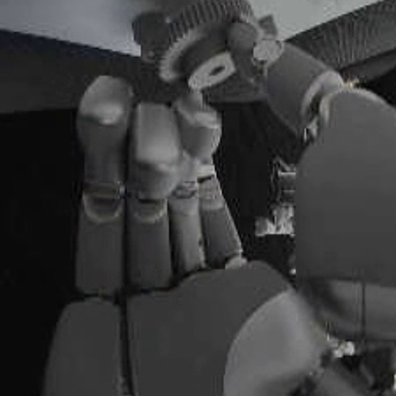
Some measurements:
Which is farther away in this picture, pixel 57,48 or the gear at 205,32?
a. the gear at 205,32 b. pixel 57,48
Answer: b.
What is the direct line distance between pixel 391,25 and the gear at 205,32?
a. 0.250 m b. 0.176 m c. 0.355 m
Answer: c.
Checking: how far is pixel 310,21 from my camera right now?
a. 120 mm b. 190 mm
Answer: b.
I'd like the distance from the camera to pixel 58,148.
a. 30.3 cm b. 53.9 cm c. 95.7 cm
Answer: b.
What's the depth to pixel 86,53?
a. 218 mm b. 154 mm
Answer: b.
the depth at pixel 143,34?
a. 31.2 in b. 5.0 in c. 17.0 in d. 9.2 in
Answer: b.
